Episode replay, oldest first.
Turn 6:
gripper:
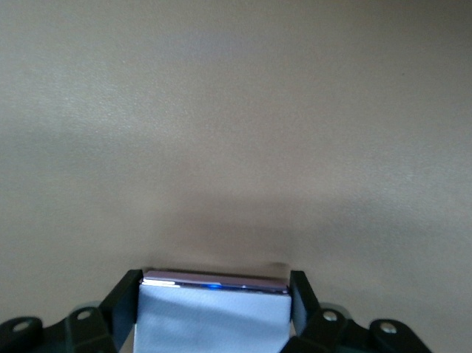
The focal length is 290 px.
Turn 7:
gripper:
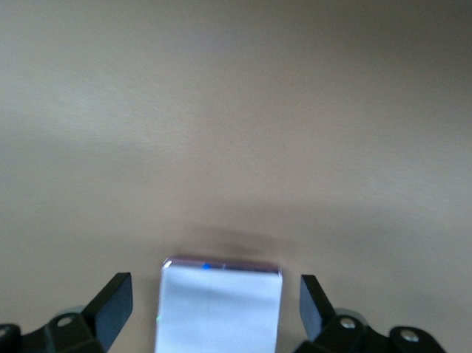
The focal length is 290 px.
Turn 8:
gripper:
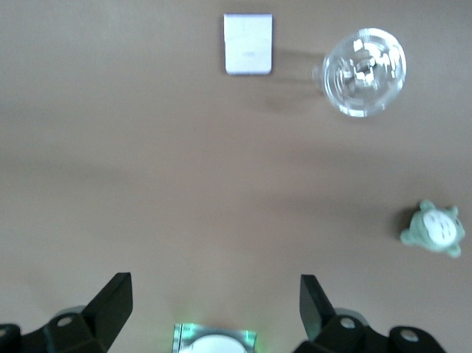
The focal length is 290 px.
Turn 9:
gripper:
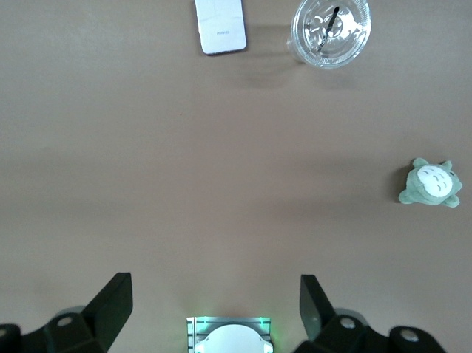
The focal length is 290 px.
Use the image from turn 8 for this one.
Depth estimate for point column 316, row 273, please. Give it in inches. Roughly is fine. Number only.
24
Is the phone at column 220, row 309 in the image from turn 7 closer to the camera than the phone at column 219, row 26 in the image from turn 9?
yes
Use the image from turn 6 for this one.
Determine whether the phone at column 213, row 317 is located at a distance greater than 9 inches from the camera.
no
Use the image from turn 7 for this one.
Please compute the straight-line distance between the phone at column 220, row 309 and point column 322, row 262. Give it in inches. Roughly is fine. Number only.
3
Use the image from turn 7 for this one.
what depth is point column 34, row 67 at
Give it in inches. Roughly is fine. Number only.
7
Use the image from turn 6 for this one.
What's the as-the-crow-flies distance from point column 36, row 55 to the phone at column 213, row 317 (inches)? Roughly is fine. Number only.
6
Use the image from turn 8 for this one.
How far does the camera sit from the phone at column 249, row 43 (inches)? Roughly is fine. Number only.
18
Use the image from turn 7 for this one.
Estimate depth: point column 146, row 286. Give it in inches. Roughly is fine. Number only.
7
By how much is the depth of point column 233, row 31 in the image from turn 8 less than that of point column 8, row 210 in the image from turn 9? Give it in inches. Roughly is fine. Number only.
5
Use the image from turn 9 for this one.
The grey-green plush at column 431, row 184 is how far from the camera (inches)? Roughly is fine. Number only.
20
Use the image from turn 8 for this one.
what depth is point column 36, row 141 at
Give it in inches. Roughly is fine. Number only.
21
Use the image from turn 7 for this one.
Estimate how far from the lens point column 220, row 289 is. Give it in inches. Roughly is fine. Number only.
7
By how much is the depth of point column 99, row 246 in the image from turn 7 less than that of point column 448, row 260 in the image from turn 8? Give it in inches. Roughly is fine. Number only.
16
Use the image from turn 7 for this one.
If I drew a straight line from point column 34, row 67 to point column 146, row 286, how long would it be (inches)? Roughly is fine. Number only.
6
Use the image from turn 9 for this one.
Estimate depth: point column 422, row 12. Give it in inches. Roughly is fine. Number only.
19
